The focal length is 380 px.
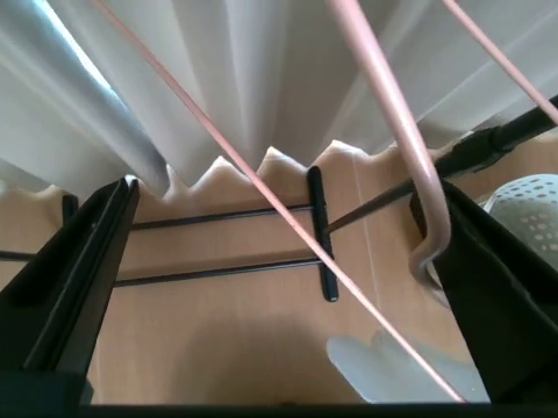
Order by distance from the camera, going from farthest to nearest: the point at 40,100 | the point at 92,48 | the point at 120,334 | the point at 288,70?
1. the point at 120,334
2. the point at 288,70
3. the point at 40,100
4. the point at 92,48

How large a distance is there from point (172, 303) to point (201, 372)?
0.211 m

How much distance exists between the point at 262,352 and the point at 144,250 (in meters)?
0.461

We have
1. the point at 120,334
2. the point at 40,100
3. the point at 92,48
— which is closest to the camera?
the point at 92,48

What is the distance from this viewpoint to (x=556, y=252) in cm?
109.9

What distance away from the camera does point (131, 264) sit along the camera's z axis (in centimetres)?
110.9

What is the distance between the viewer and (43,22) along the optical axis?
414 millimetres

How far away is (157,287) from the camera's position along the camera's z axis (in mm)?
1104

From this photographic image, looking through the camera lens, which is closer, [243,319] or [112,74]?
[112,74]

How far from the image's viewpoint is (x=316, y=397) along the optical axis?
1.085 metres

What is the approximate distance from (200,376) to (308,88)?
0.829 metres

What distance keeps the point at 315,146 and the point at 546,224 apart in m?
0.667

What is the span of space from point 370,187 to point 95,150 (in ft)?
2.637

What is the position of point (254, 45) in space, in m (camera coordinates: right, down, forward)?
(-0.037, -0.235, 0.544)

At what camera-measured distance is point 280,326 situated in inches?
43.90

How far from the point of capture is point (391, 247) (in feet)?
3.905

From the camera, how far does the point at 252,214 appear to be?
116.0cm

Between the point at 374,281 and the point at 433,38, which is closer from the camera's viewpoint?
the point at 433,38

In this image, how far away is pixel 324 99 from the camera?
0.778m

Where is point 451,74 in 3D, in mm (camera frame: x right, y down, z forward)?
(321, -252, 741)

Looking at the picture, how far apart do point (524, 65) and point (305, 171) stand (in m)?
0.614

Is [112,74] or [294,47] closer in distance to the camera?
[112,74]

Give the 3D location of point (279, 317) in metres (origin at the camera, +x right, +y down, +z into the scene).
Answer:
(-0.001, 0.319, 1.120)
